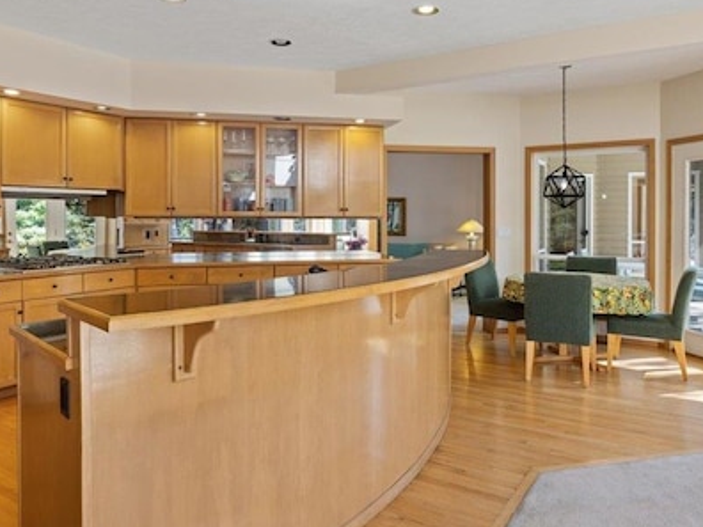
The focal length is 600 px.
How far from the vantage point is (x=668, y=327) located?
15.7 feet

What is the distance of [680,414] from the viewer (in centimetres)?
406

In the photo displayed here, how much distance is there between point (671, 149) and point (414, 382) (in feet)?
14.5

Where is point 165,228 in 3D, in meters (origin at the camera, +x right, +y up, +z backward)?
(-1.75, 0.34, -5.56)

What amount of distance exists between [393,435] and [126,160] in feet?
12.4

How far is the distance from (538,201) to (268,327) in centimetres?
537

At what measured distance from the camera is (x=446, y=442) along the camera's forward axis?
11.4 feet

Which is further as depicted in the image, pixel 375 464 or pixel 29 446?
pixel 375 464

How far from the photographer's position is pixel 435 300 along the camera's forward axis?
3.30m

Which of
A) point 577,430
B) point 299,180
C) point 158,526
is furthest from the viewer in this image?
point 299,180

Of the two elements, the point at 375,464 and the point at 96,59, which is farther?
the point at 96,59

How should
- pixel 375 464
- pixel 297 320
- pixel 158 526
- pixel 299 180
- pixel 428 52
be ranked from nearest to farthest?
pixel 158 526 → pixel 297 320 → pixel 375 464 → pixel 428 52 → pixel 299 180

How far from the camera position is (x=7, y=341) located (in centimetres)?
411

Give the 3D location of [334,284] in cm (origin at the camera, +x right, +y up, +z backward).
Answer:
(-6, -7, -213)

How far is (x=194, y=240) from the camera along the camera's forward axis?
568 centimetres

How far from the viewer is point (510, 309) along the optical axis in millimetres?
5509

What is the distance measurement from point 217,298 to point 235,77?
399 cm

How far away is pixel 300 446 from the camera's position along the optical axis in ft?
7.07

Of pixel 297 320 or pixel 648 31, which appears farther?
pixel 648 31

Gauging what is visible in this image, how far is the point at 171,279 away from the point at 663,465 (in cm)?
378

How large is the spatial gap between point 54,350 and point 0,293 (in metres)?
2.84

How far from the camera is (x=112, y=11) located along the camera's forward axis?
12.4ft

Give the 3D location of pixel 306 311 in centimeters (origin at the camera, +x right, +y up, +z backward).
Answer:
(-16, -17, -216)
